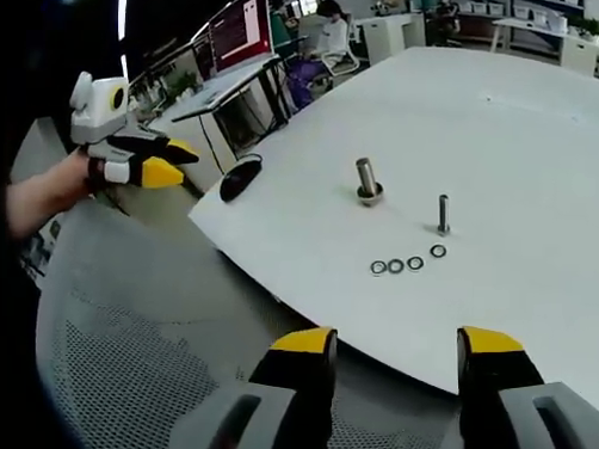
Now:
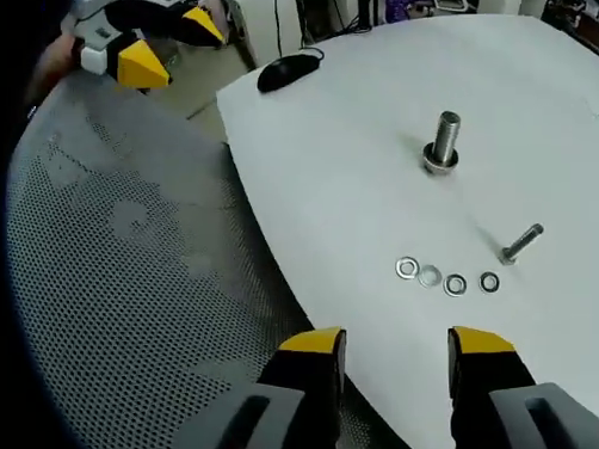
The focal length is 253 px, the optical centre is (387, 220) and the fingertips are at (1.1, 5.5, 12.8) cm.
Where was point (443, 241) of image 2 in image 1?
[393, 240]
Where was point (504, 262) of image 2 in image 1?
[442, 234]
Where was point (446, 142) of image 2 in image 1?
[368, 179]
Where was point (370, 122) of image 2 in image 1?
[315, 190]
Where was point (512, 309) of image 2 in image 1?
[464, 260]
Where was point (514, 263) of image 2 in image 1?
[450, 230]
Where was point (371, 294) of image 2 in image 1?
[361, 295]
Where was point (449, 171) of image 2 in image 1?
[380, 197]
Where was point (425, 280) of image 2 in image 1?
[393, 270]
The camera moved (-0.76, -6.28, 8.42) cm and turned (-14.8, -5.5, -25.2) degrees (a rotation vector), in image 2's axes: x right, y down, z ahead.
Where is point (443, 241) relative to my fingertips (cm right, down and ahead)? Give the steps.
Match in image 1: (393, 240)
Lens distortion: small
Corrected for the turn = (393, 240) rotated by (14.8, 5.5, 25.2) degrees = (422, 182)
Disparity in y = 182 - 241 = -59 px
Pixels from centre = 182 - 220 = -38 px
Depth = (focal length · move down - pixels from centre · move ahead) / disparity = (253 · (-6.28) - (-38) · 8.42) / (-59) = (-1588.84 - (-319.96)) / (-59) = -1268.88 / (-59) = 21.5 cm
Right of the camera ≈ 4.9 cm
Down from the camera ≈ 1.9 cm
Offset = (right, down, depth) - fingertips = (4.9, 1.9, 21.5) - (1.1, 5.5, 12.8) = (3.8, -3.6, 8.7) cm
Would closing now pinch that exact spot? no
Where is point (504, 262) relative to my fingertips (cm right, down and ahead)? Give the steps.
Match in image 1: (442, 234)
Lens distortion: small
Corrected for the turn = (442, 234) rotated by (14.8, 5.5, 25.2) degrees = (471, 198)
Disparity in y = 198 - 262 = -64 px
Pixels from centre = 198 - 220 = -22 px
Depth = (focal length · move down - pixels from centre · move ahead) / disparity = (253 · (-6.28) - (-22) · 8.42) / (-64) = (-1588.84 - (-185.24)) / (-64) = -1403.6 / (-64) = 21.9 cm
Right of the camera ≈ 11.1 cm
Down from the camera ≈ 4.0 cm
Offset = (right, down, depth) - fingertips = (11.1, 4.0, 21.9) - (1.1, 5.5, 12.8) = (10.0, -1.5, 9.1) cm
Would closing now pinch that exact spot? no
